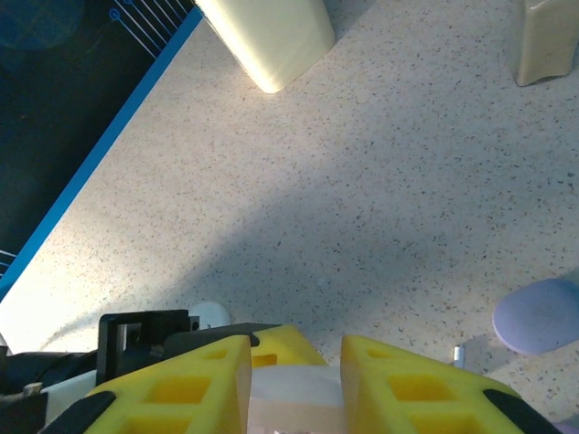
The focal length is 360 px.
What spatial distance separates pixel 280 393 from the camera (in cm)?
10.3

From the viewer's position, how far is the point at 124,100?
2.167ft

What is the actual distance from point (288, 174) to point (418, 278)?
7.18 inches

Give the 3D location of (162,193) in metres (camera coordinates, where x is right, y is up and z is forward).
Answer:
(-0.173, 0.032, 0.487)

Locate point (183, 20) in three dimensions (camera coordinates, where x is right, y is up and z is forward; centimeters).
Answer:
(-20.6, 38.2, 69.5)

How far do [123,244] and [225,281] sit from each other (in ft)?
0.60

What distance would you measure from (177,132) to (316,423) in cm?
50.2

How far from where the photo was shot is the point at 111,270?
465 mm

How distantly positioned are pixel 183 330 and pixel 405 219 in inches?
8.67

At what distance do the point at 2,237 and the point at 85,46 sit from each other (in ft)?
1.12

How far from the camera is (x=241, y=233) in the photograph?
1.304 ft

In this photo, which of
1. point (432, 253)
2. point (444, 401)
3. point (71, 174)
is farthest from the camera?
point (71, 174)

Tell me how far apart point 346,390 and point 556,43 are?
1.091 feet

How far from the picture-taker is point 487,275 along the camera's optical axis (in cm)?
27.5

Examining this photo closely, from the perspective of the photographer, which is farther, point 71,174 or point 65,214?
point 71,174

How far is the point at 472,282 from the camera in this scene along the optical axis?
27.7 cm

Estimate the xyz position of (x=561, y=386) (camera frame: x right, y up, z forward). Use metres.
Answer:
(0.177, -0.110, 0.229)

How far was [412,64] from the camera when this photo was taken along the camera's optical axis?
0.39 metres

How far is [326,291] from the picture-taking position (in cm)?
32.7

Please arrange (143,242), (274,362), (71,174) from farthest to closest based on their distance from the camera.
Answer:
(71,174), (143,242), (274,362)

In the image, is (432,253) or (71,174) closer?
(432,253)

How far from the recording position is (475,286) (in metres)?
0.28

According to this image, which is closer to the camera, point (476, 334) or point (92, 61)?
point (476, 334)
